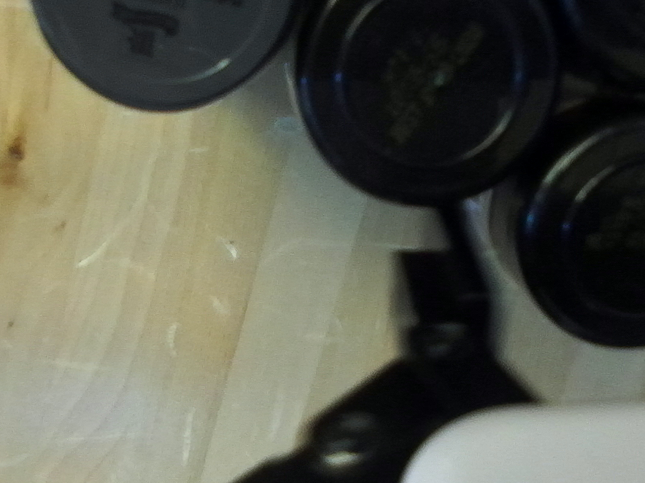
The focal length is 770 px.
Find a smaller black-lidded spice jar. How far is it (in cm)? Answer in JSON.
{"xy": [430, 59], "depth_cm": 12.4}
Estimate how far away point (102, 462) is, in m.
0.264
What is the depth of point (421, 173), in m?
0.130
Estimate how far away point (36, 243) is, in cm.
24.1
